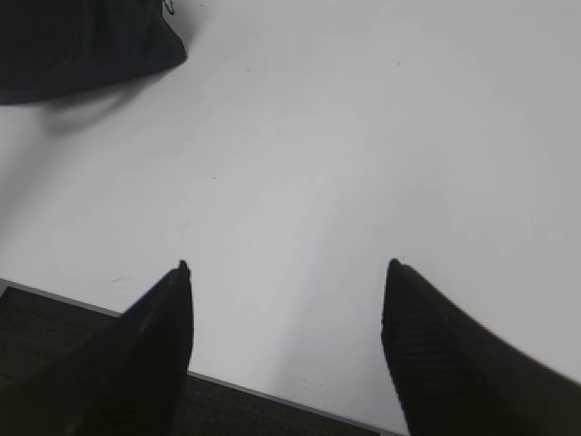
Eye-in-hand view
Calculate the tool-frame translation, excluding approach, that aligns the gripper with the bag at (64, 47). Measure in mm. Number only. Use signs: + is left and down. +169, -38
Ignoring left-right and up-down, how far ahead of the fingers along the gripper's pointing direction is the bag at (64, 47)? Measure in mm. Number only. 273
